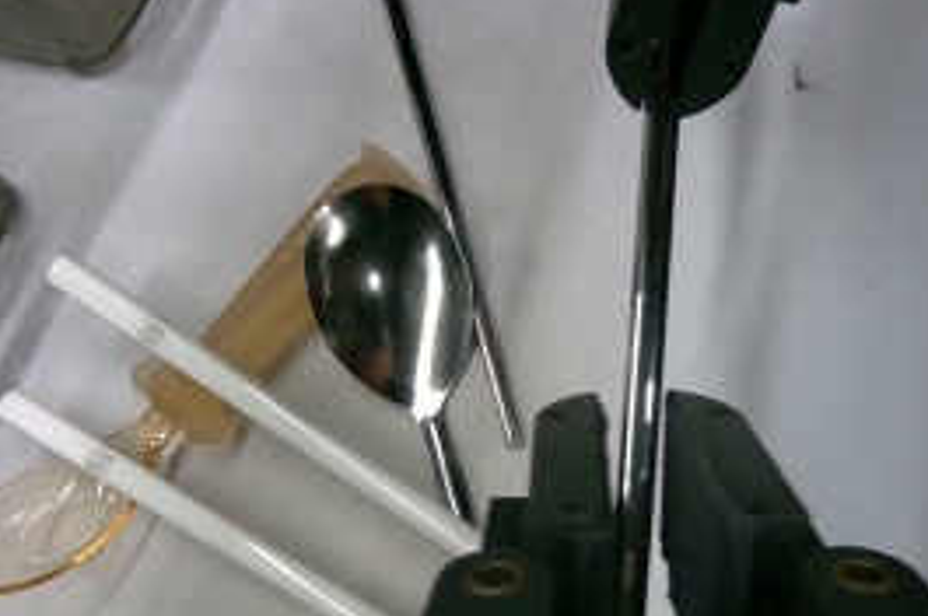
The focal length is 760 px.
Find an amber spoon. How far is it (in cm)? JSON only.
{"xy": [54, 523], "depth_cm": 17.1}
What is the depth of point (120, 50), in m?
0.221
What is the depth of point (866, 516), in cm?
15.8
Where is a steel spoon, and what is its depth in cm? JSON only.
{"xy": [393, 299], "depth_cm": 16.5}
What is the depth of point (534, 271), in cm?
18.6
